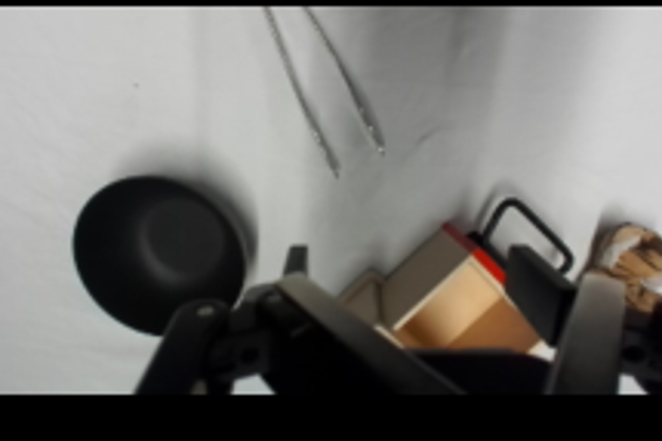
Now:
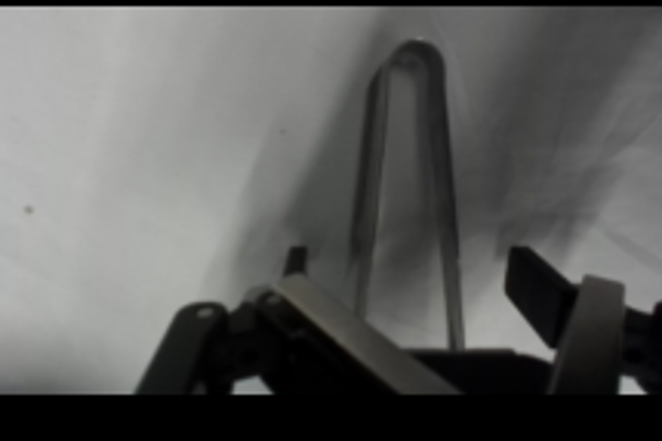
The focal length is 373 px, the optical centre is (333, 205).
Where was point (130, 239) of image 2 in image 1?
[180, 83]
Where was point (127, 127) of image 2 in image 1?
[161, 33]
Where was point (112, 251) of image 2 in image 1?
[175, 91]
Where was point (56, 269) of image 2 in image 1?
[157, 109]
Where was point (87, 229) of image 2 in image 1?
[162, 85]
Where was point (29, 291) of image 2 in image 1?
[150, 123]
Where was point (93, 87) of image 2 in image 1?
[144, 21]
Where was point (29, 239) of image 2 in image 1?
[143, 98]
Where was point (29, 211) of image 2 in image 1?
[139, 86]
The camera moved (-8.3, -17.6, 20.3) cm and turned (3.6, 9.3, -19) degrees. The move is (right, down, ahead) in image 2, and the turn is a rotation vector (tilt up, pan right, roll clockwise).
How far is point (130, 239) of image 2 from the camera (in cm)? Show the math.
Same point in image 1: (180, 83)
Lens distortion: small
With the camera's turn undone = (180, 83) rotated by (-3.6, -9.3, 19) degrees = (158, 45)
Disparity in y = 45 − 239 = -194 px
Pixels from centre = 45 − 205 = -160 px
Depth = (focal length × move down − pixels from centre × move ahead) ÷ disparity = (373 × (-17.6) − (-160) × 20.3) ÷ (-194) = (-6564.8 − (-3248)) ÷ (-194) = -3316.8 ÷ (-194) = 17.1 cm
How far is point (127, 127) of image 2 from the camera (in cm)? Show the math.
Same point in image 1: (161, 33)
Lens distortion: small
With the camera's turn undone = (161, 33) rotated by (-3.6, -9.3, 19) degrees = (157, -10)
Disparity in y = -10 − 127 = -137 px
Pixels from centre = -10 − 205 = -215 px
Depth = (focal length × move down − pixels from centre × move ahead) ÷ disparity = (373 × (-17.6) − (-215) × 20.3) ÷ (-137) = (-6564.8 − (-4364.5)) ÷ (-137) = -2200.3 ÷ (-137) = 16.1 cm
